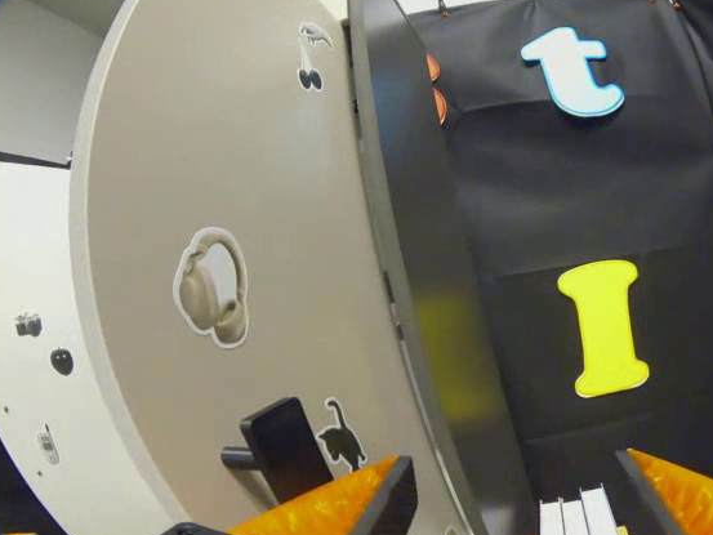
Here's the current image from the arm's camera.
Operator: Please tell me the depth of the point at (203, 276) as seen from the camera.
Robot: 15.9 cm
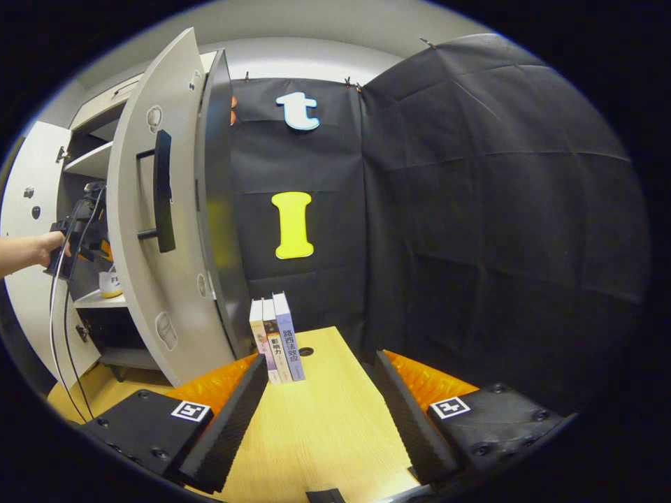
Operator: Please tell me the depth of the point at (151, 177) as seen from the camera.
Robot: 17.6 cm
